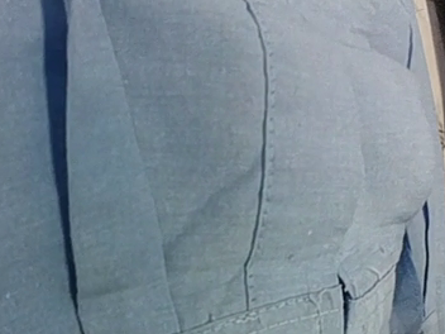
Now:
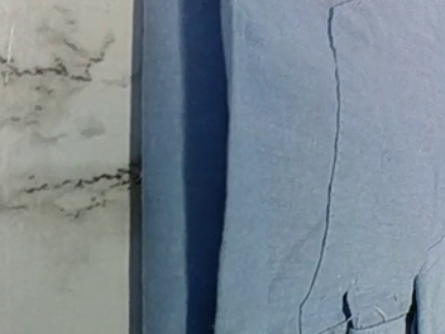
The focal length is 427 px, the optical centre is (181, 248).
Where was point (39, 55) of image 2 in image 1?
out of view
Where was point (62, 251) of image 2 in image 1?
out of view
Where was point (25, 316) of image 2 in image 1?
out of view
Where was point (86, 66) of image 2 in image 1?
out of view
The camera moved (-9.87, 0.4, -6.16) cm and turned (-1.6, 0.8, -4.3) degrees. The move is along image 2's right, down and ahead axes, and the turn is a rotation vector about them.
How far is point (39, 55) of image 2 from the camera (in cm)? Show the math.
Same point in image 1: out of view, so can't triangulate
Depth by eye ≈ 7.5 cm
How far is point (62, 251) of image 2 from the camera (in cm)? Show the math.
Same point in image 1: out of view, so can't triangulate
Depth by eye ≈ 8.5 cm
